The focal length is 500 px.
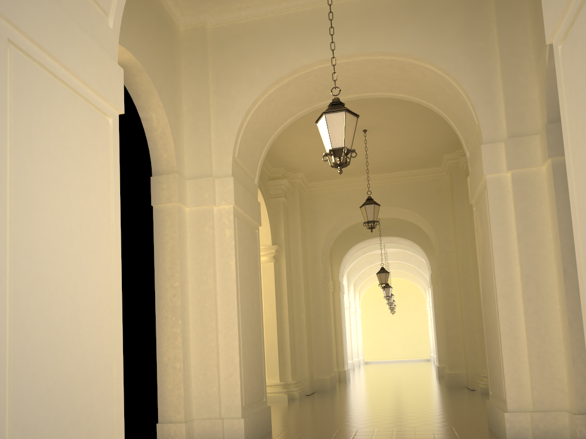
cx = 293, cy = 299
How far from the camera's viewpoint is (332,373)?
1643 centimetres

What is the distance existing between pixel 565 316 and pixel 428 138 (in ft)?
26.6

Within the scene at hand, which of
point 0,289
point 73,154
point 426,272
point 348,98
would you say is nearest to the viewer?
point 0,289

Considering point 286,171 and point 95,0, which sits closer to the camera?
point 95,0

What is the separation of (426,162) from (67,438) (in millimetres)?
13346

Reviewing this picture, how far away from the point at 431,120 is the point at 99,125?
377 inches

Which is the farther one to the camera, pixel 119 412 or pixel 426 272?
pixel 426 272

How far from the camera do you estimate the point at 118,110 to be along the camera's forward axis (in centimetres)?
446

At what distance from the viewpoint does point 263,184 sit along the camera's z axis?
45.4ft

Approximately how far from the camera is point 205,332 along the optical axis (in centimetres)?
733

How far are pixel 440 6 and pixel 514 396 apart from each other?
5507 millimetres

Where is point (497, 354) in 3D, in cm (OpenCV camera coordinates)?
(281, 75, 688)

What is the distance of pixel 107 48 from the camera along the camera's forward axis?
173 inches

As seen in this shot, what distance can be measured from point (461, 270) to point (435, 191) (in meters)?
2.83

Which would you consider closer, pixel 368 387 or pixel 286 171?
pixel 286 171

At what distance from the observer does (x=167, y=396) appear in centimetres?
706

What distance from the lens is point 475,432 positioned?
745 centimetres

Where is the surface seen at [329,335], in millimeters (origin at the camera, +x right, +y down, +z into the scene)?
(1218, 1186, 16538)

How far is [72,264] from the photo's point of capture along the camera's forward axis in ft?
12.2

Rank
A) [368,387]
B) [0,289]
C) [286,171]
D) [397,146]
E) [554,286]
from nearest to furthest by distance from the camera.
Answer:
[0,289] → [554,286] → [397,146] → [286,171] → [368,387]

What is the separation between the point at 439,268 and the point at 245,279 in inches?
355

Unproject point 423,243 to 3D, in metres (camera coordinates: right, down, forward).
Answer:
(5.12, -2.18, 19.62)

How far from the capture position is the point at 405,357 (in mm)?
40902
